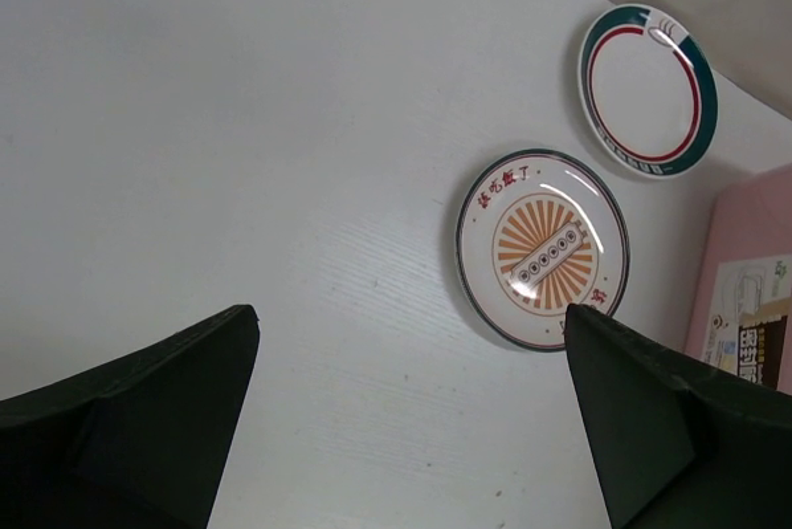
Is the plate at <543, 244> on the gripper's right or left side? right
Determine the axial distance between the fingertips and the plate at <543, 244>. 22.4 cm
